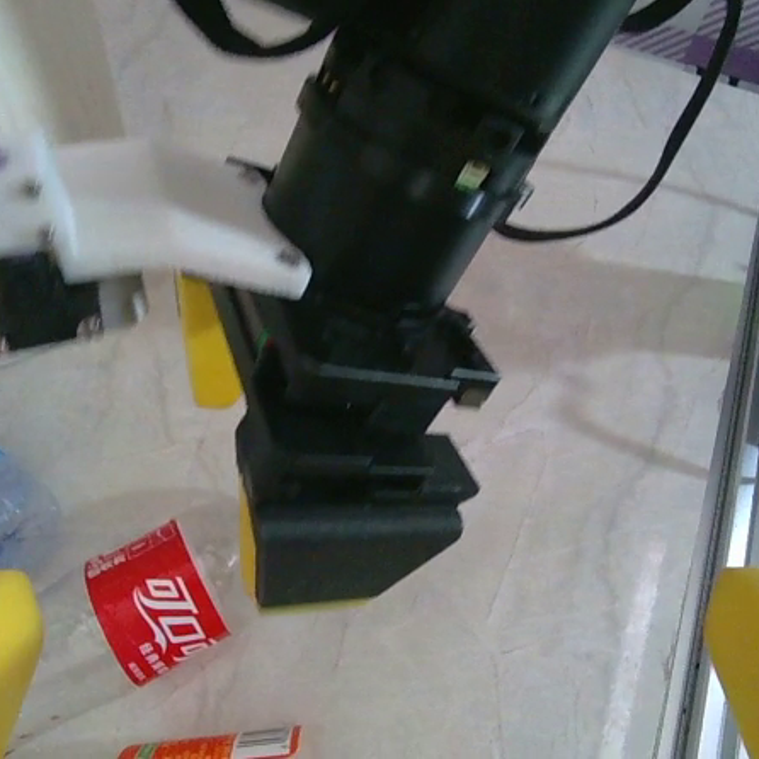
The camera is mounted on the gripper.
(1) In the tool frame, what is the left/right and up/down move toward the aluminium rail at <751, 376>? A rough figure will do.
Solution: Move the gripper 25 cm right and 13 cm down.
